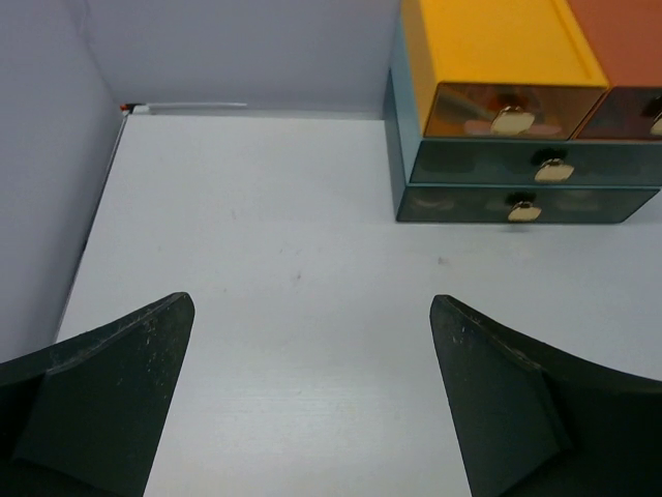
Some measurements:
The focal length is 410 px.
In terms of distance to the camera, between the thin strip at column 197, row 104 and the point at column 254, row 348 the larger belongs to the thin strip at column 197, row 104.
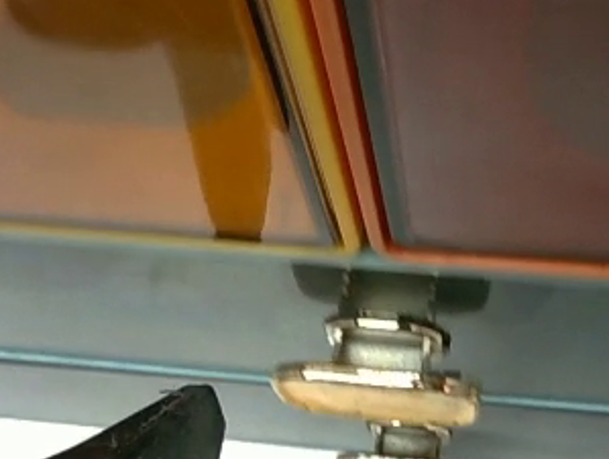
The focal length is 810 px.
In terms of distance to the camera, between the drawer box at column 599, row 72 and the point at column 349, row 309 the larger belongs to the point at column 349, row 309.
